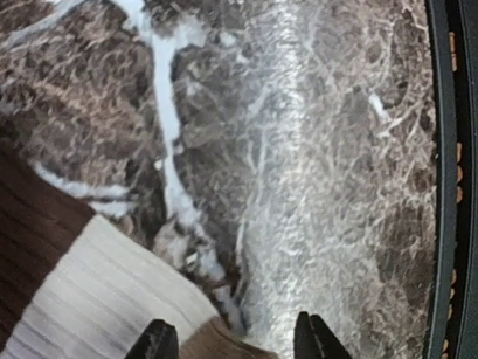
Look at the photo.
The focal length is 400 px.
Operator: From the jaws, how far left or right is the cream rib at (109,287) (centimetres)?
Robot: Something like 3.7 centimetres left.
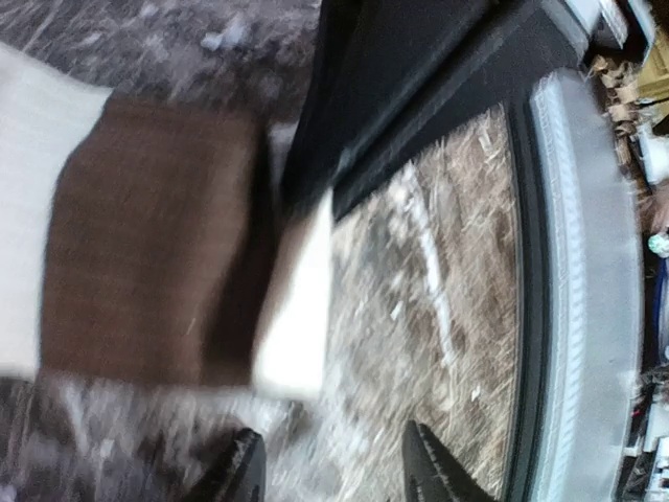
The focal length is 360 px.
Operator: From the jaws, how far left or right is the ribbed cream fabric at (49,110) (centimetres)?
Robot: Something like 7.7 centimetres left.
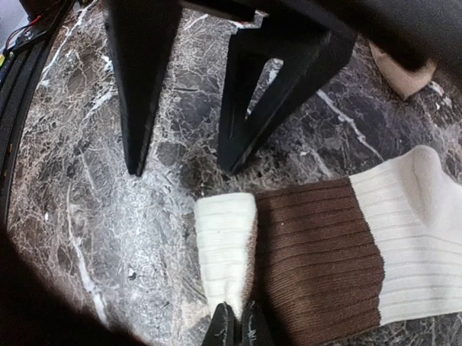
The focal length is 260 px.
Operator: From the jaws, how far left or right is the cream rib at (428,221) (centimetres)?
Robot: Something like 9.7 centimetres right.
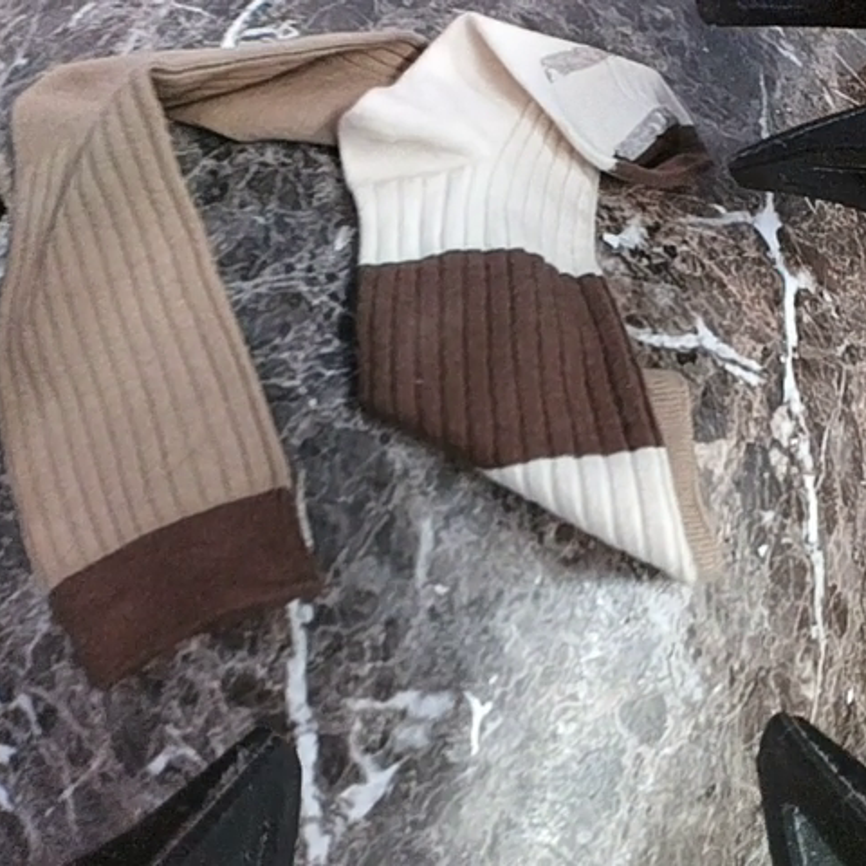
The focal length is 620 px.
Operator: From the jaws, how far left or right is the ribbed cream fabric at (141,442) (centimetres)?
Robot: Something like 9.8 centimetres left.
